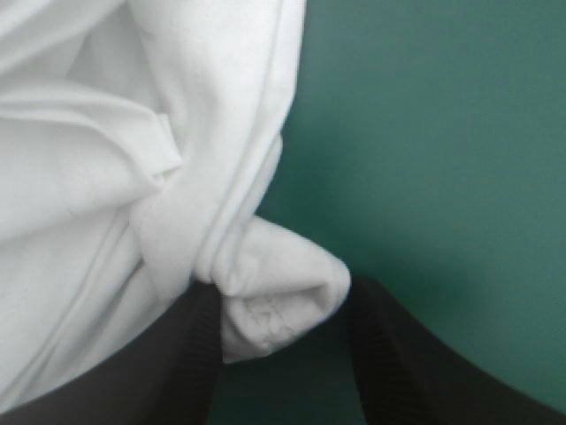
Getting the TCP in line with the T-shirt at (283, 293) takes 1 millimeter to the left and 6 millimeters up.
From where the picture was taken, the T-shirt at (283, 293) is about 117 millimeters away.
